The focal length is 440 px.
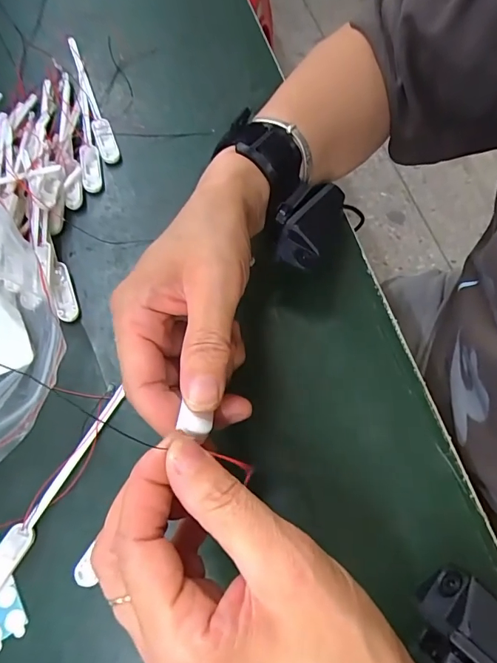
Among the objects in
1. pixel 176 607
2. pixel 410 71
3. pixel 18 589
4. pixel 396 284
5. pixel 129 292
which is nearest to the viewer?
pixel 176 607

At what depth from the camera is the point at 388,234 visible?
1179 mm

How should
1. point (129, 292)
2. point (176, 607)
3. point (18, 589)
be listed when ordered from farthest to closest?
point (18, 589)
point (129, 292)
point (176, 607)

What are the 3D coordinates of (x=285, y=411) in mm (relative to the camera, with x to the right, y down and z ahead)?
(23, 50, 279)

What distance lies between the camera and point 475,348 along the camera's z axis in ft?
1.011

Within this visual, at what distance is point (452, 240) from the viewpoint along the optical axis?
1.175 meters

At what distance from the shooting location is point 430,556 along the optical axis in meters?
0.247

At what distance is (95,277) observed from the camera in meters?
0.322

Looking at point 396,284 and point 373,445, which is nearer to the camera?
point 373,445

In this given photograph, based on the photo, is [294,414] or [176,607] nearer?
[176,607]

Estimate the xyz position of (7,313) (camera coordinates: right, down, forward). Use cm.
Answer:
(-15.9, -1.2, 29.2)

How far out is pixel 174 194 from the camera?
1.128ft

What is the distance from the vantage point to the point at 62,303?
0.307m

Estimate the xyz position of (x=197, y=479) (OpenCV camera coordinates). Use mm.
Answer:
(-19, 55, 164)

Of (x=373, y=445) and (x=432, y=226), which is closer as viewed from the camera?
(x=373, y=445)

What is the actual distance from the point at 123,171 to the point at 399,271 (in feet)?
2.992

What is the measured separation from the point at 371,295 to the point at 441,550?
161 millimetres

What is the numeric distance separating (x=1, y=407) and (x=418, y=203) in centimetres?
112.9

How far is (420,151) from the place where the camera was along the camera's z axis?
350mm

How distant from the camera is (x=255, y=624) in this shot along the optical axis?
0.147 metres

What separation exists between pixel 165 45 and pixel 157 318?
336mm

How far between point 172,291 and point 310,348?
117 mm

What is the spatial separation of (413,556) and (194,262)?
20.0cm
